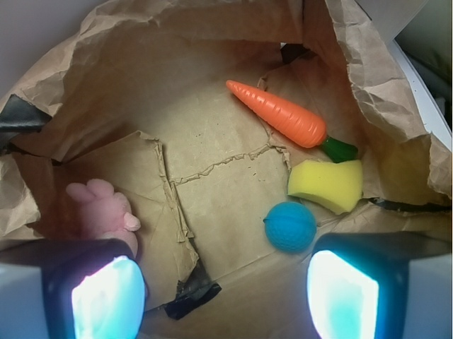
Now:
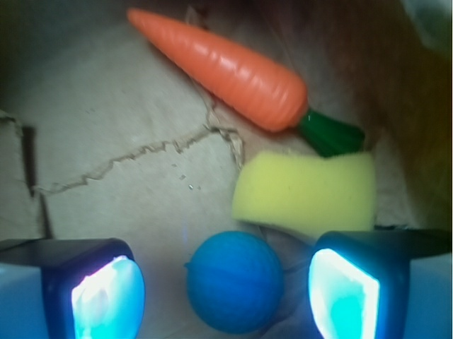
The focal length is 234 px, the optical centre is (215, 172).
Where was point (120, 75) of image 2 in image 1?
[215, 114]
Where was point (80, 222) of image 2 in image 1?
[197, 200]
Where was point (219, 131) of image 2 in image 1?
[275, 148]
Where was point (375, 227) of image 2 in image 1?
[363, 198]
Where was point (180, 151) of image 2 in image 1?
[252, 159]
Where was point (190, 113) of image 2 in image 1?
[257, 137]
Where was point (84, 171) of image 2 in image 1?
[197, 170]
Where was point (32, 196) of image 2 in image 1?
[170, 185]
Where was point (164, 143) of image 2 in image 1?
[243, 154]
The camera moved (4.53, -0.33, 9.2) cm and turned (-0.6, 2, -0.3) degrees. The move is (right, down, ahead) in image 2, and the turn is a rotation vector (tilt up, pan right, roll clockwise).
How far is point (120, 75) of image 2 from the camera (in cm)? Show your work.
Same point in image 1: (215, 114)
Lens distortion: small
Corrected for the turn = (215, 114) rotated by (0.6, -2, 0.3) degrees = (207, 111)
Disparity in x = 207 - 120 = 87 px
Pixels from centre = 207 - 215 = -8 px
Depth = (focal length * move right - pixels from centre * move ahead) / disparity = (234 * 4.53 - (-8) * 9.2) / 87 = (1060.02 - (-73.6)) / 87 = 1133.62 / 87 = 13.0 cm
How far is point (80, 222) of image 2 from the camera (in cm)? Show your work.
Same point in image 1: (197, 200)
Lens distortion: small
Corrected for the turn = (197, 200) rotated by (0.6, -2, 0.3) degrees = (189, 197)
Disparity in x = 189 - 80 = 109 px
Pixels from centre = 189 - 215 = -26 px
Depth = (focal length * move right - pixels from centre * move ahead) / disparity = (234 * 4.53 - (-26) * 9.2) / 109 = (1060.02 - (-239.2)) / 109 = 1299.22 / 109 = 11.9 cm
